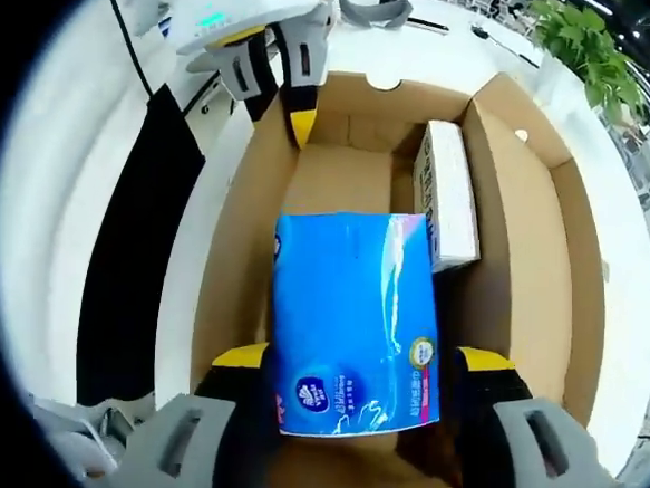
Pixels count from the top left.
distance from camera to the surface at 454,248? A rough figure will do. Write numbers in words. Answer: twelve centimetres
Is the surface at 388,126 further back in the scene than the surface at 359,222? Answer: yes
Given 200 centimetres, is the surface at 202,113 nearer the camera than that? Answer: yes
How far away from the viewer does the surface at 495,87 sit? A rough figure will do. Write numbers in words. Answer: twelve centimetres
